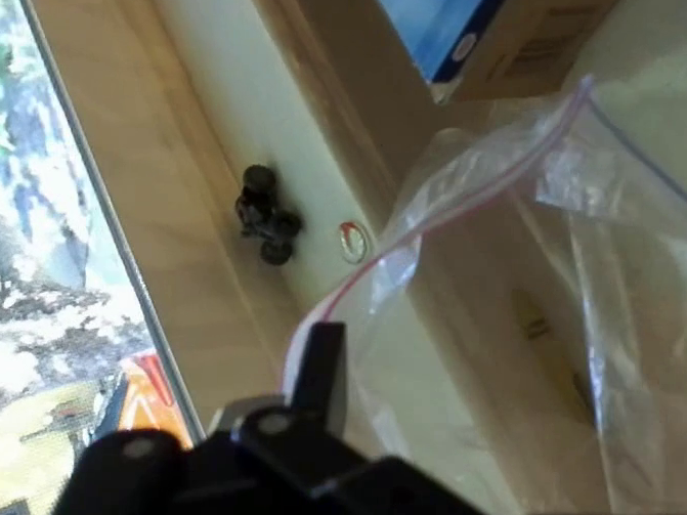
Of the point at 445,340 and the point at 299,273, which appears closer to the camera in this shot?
the point at 445,340

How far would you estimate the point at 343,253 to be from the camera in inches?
11.31

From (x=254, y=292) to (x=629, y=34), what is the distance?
18.7 cm

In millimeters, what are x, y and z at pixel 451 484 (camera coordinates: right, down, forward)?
(38, 80, 261)

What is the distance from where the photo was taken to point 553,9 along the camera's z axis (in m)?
0.23

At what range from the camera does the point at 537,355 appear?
0.30m

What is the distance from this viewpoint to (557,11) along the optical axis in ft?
0.75

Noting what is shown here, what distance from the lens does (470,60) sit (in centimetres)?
23.1

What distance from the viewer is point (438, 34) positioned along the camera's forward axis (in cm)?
22.8

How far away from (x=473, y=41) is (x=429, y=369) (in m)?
0.11

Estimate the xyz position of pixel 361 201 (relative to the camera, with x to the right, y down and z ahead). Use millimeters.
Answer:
(7, -21, 276)

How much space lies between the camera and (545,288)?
0.30 m

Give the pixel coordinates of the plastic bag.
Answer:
(603,338)

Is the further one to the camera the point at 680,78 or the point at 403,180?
the point at 403,180

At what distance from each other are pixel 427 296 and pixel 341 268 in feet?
0.14

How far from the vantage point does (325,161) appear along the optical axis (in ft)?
0.95

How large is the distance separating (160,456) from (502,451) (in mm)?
163
